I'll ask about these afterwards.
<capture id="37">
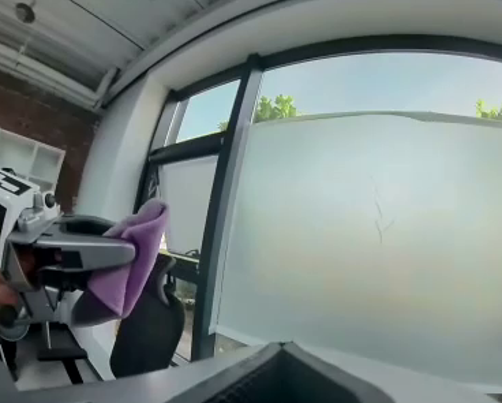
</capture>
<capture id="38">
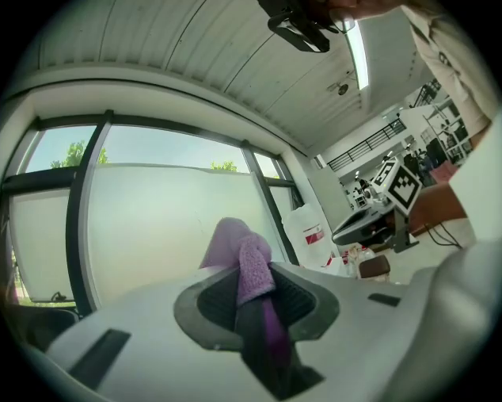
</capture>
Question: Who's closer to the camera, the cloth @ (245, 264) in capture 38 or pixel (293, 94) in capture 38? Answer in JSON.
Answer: {"estimate": "cloth @ (245, 264) in capture 38"}

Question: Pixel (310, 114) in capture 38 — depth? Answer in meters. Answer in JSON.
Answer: {"estimate_m": 1.98}

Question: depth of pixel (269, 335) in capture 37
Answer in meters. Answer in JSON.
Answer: {"estimate_m": 0.91}

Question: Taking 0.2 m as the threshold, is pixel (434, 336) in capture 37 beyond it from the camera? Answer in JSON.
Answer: {"estimate": true}

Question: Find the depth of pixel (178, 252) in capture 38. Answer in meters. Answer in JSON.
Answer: {"estimate_m": 0.71}

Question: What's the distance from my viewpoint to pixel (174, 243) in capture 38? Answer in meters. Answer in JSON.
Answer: {"estimate_m": 0.72}

